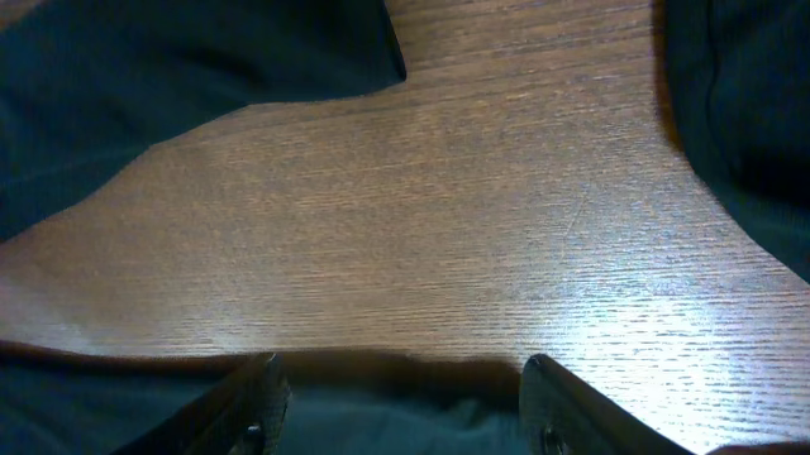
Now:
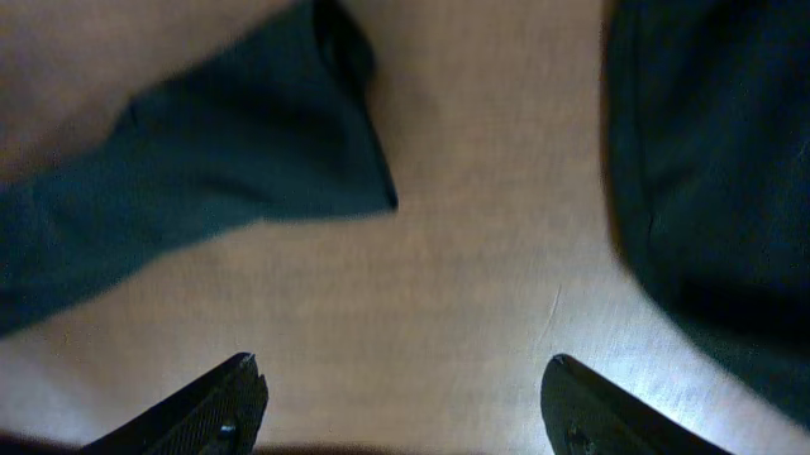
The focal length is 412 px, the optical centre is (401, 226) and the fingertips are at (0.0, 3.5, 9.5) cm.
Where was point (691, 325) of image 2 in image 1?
[750, 208]
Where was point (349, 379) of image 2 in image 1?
[356, 280]
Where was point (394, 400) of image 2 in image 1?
[405, 300]
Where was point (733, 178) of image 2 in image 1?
out of view
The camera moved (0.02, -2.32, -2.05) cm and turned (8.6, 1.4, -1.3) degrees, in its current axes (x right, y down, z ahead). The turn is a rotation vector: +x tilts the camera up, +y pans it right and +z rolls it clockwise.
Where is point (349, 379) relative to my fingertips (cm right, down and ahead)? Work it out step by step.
In image 1: (356, 280)
Lens distortion: small
With the camera's turn undone = (356, 280) rotated by (-8.6, -1.4, 1.3) degrees = (342, 344)
Disparity in y = 344 - 379 = -35 px
Pixels from centre = 344 - 226 = 118 px
Depth = (focal length * move down - pixels from centre * move ahead) / disparity = (412 * (-2.32) - 118 * (-2.05)) / (-35) = (-955.84 - (-241.9)) / (-35) = -713.94 / (-35) = 20.4 cm
Right of the camera = (x - centre x) * depth / focal length = (349 - 401) * 20.4 / 412 = -2.6 cm
Down from the camera = (y - centre y) * depth / focal length = (379 - 226) * 20.4 / 412 = 7.6 cm
Offset = (right, down, depth) - fingertips = (-2.6, 7.6, 20.4) - (0.0, 3.5, 9.5) = (-2.6, 4.1, 10.9) cm
Would the fingertips close on that exact spot? no
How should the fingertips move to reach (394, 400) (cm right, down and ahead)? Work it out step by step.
In image 1: (405, 300)
Lens distortion: small
With the camera's turn undone = (405, 300) rotated by (-8.6, -1.4, 1.3) degrees = (392, 366)
Disparity in y = 366 - 400 = -34 px
Pixels from centre = 366 - 226 = 140 px
Depth = (focal length * move down - pixels from centre * move ahead) / disparity = (412 * (-2.32) - 140 * (-2.05)) / (-34) = (-955.84 - (-287)) / (-34) = -668.84 / (-34) = 19.7 cm
Right of the camera = (x - centre x) * depth / focal length = (394 - 401) * 19.7 / 412 = -0.3 cm
Down from the camera = (y - centre y) * depth / focal length = (400 - 226) * 19.7 / 412 = 8.3 cm
Offset = (right, down, depth) - fingertips = (-0.3, 8.3, 19.7) - (0.0, 3.5, 9.5) = (-0.3, 4.8, 10.2) cm
Would the fingertips close on that exact spot? no
